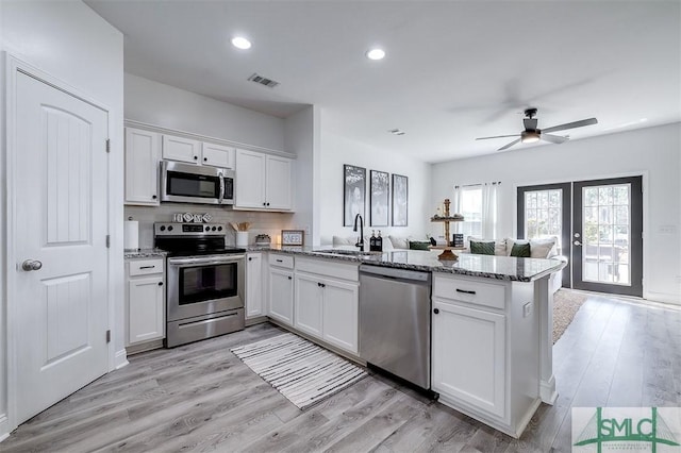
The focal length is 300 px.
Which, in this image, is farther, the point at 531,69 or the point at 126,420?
the point at 531,69

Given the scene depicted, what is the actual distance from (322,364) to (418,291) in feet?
3.67

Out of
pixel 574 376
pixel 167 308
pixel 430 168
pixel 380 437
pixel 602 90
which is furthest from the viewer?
pixel 430 168

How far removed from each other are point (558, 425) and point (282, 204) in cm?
346

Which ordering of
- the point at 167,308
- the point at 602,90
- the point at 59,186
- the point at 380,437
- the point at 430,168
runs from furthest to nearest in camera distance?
the point at 430,168 → the point at 602,90 → the point at 167,308 → the point at 59,186 → the point at 380,437

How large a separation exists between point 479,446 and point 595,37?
3218 mm

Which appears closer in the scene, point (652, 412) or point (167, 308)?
point (652, 412)

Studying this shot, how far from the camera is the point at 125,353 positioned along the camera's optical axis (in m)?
2.54

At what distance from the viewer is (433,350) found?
6.55 ft

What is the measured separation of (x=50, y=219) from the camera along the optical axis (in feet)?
6.38

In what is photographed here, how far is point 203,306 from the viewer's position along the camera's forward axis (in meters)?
3.06

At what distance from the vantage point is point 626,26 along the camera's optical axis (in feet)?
7.86

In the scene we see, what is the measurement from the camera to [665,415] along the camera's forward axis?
1.89 m

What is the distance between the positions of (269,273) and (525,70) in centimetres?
348

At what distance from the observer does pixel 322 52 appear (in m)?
2.78

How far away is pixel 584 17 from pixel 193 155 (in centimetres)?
372

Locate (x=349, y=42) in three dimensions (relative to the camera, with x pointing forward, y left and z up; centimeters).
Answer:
(261, -8, 159)

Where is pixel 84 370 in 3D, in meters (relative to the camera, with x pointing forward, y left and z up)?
(2.18, 1.84, -1.04)

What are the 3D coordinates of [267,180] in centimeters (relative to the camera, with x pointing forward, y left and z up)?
(397, 96, 61)

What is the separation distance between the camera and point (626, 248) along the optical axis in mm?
5164

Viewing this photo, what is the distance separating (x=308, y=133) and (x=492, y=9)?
247 cm

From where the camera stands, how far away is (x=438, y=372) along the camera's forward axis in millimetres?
1979

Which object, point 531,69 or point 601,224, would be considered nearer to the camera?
point 531,69
